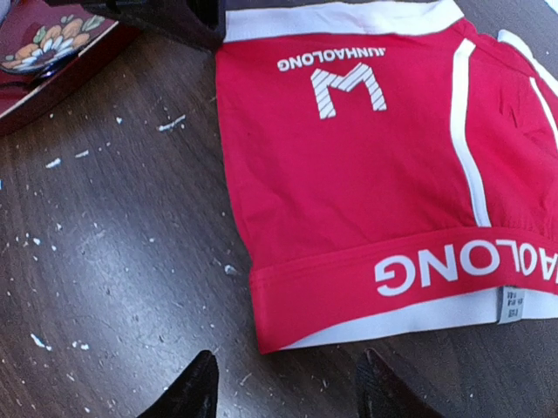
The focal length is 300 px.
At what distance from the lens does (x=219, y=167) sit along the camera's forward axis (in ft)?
0.470

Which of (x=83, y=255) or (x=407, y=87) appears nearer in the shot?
(x=83, y=255)

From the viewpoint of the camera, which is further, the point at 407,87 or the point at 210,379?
the point at 407,87

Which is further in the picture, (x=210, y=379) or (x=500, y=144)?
(x=500, y=144)

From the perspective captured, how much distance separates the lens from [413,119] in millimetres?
150

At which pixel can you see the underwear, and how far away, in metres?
(349, 192), 0.139 metres

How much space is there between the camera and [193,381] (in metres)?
0.070

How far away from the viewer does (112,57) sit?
15.3 centimetres

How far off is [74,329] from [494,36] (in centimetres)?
36.9

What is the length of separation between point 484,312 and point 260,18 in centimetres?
21.8

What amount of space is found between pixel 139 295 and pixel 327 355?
9.4 cm

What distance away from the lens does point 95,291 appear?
12.7cm

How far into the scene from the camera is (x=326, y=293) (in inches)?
4.99

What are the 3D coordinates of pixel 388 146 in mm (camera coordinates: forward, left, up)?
(145, -55, 31)

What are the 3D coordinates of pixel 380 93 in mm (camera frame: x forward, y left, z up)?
(152, -55, 64)

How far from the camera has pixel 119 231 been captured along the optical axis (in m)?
0.134

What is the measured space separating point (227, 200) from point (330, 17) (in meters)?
0.137

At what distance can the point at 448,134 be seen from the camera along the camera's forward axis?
0.148 meters
